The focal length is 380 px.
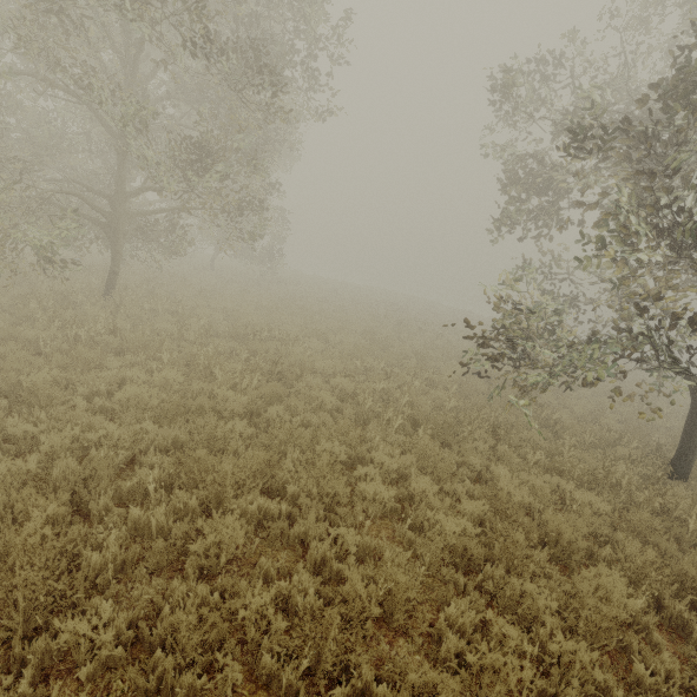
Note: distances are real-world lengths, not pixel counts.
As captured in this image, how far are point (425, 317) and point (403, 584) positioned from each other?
25.9m

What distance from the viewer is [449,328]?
25801mm

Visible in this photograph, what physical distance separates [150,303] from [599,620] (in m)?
13.0

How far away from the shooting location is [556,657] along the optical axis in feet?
12.7

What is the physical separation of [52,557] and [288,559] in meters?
2.38

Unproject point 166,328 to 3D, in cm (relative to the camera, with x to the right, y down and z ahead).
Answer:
(-525, -58, 1083)

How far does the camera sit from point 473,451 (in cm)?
781

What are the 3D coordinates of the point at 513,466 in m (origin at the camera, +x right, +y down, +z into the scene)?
(3.30, 2.36, 7.62)

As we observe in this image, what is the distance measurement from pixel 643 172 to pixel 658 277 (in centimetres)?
165

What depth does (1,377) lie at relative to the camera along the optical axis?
6152 millimetres

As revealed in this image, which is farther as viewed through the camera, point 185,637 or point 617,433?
point 617,433

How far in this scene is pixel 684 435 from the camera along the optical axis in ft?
31.1

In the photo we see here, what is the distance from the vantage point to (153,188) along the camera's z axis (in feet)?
38.8

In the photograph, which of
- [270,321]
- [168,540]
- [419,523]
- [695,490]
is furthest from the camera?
[270,321]

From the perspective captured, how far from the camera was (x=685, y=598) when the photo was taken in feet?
16.2

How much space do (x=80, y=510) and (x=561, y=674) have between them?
5590mm

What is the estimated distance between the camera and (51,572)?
339 centimetres

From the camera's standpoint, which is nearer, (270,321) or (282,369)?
(282,369)

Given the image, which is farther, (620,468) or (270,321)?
(270,321)

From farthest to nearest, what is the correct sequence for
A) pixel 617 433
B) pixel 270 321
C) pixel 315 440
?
pixel 270 321, pixel 617 433, pixel 315 440

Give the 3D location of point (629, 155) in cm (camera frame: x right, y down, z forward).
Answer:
(492, -339, 664)

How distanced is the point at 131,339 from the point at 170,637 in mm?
7846

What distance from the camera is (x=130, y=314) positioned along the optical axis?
1073cm
